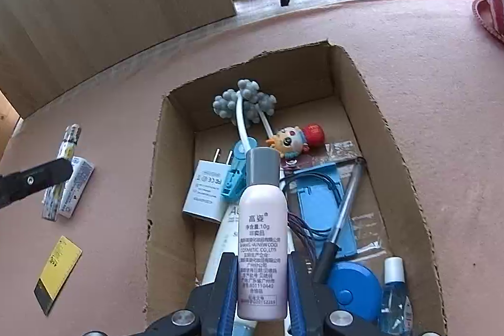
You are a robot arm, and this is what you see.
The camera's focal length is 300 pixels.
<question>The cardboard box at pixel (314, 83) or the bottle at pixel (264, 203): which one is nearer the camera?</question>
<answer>That's the bottle.</answer>
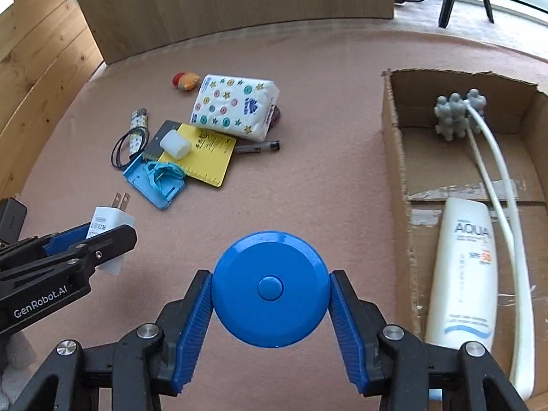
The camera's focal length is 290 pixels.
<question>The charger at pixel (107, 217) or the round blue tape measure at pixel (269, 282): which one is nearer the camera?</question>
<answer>That's the round blue tape measure.</answer>
